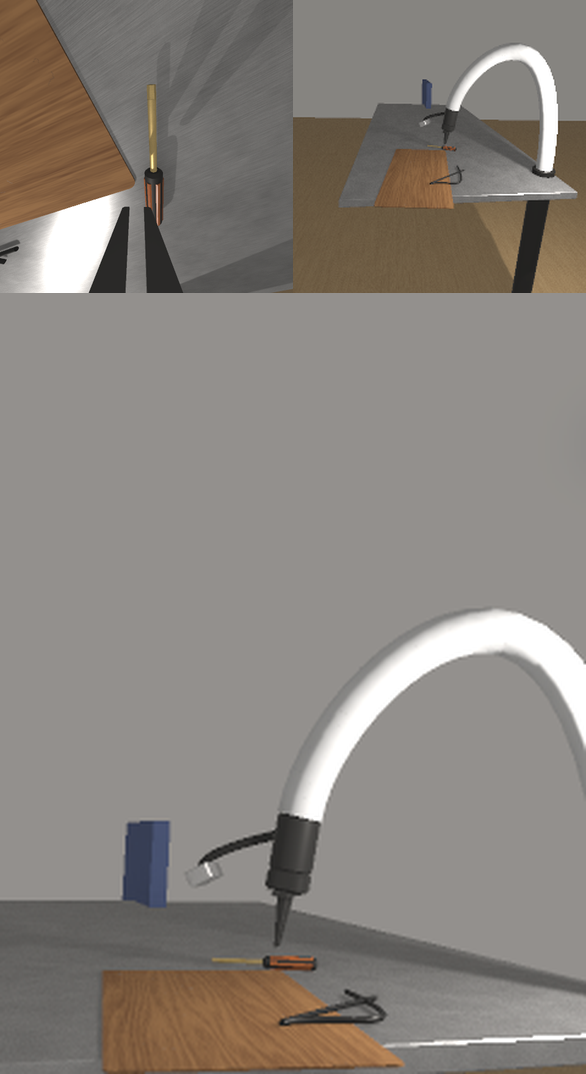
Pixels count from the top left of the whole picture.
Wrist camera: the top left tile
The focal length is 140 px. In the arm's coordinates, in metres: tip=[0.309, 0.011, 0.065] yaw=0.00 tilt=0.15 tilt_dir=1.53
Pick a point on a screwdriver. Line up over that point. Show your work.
Screwdriver: pixel (153, 172)
Going straight down, the gripper lands at: (136, 181)
Gap right in the picture ≈ 0.015 m
Gap up in the picture ≈ 0.022 m
Picture right, in the arm's axes = (cos(yaw), sin(yaw)) = (cos(0.00), sin(0.00)) = (1.000, 0.000)
Picture up, in the arm's axes = (-sin(yaw), cos(yaw)) = (0.000, 1.000)
Move = gap right * picture right + gap up * picture up = 0.015 * (1.000, 0.000) + 0.022 * (0.000, 1.000) = (0.015, 0.022) m
Target = tip + move = (0.309, 0.011) + (0.015, 0.022) = (0.324, 0.033) m
Distance to move = sqrt(0.015^2 + 0.022^2) = 0.027 m
Lined up before moving (within 0.02 m)? 0.027 >= 0.02, so no
